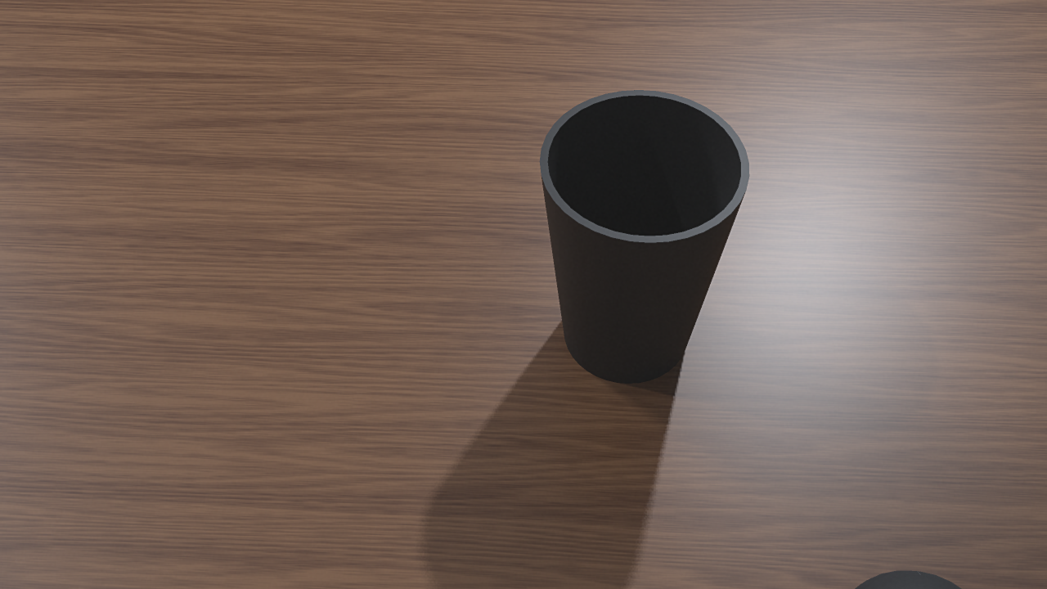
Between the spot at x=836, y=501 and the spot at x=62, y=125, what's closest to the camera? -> The spot at x=836, y=501
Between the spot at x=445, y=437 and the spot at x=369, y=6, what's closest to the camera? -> The spot at x=445, y=437
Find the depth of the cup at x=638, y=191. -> 0.515 metres
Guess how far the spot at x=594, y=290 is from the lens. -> 0.472 metres
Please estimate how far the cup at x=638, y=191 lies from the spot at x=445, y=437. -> 0.129 metres
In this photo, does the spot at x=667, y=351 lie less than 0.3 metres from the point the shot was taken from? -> No
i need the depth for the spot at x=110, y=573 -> 0.474 metres
